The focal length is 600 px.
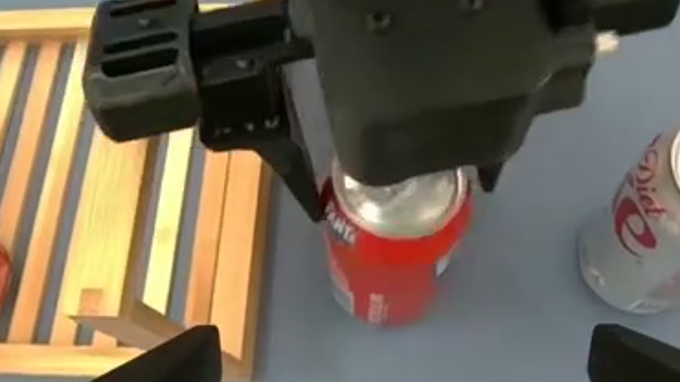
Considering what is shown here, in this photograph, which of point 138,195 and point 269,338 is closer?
point 138,195

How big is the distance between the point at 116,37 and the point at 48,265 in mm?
237

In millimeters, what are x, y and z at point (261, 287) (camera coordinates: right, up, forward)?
(-48, -59, 361)

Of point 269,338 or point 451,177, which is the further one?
point 269,338

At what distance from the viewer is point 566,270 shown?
35.7 cm

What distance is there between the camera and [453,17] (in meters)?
0.132

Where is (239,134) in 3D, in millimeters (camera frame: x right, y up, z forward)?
(-33, 18, 197)

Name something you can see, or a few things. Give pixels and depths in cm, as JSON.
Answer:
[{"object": "red can", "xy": [392, 247], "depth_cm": 23.3}]

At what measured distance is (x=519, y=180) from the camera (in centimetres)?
38.4

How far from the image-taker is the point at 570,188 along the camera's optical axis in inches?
14.96

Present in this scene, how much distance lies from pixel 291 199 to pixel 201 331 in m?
0.288

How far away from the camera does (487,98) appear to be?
0.131 metres

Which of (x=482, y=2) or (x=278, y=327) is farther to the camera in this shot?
(x=278, y=327)

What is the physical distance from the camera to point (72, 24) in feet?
1.406

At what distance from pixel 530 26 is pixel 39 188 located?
1.199 feet

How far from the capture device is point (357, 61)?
0.434ft

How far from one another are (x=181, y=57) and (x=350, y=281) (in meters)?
0.144

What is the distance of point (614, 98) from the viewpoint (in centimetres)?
40.5
